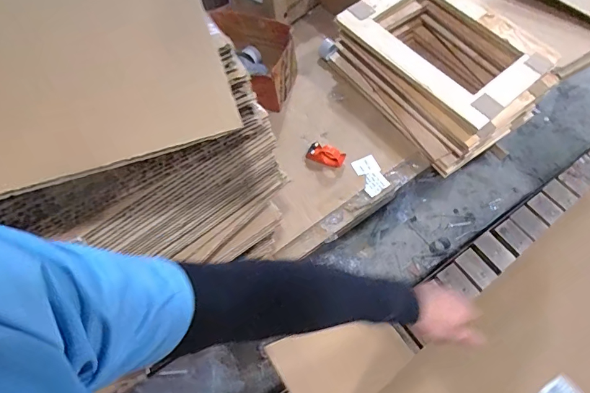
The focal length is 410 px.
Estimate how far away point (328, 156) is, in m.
1.46
